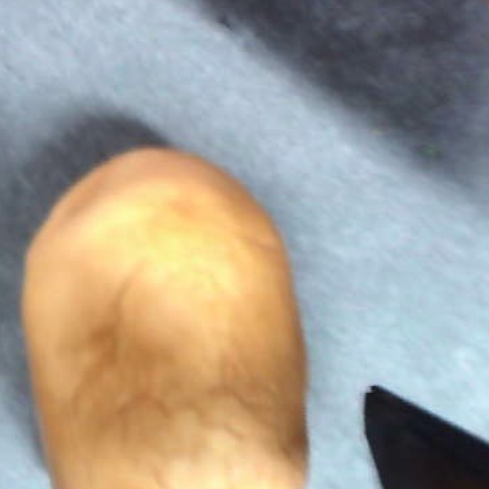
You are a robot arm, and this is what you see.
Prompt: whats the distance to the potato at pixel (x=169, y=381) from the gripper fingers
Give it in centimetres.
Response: 2.9

